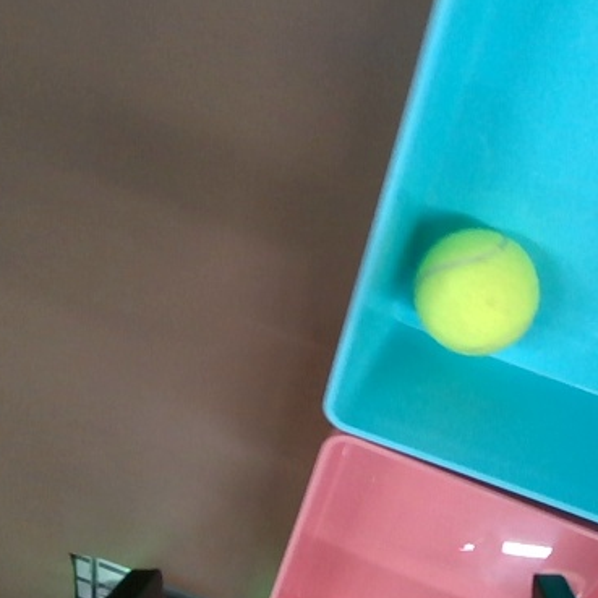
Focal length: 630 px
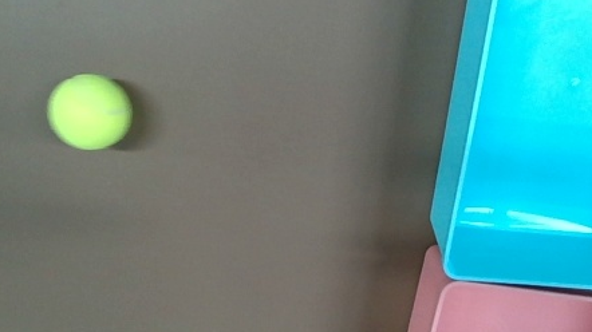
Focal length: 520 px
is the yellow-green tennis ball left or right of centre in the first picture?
right
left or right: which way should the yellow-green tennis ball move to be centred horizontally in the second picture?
right
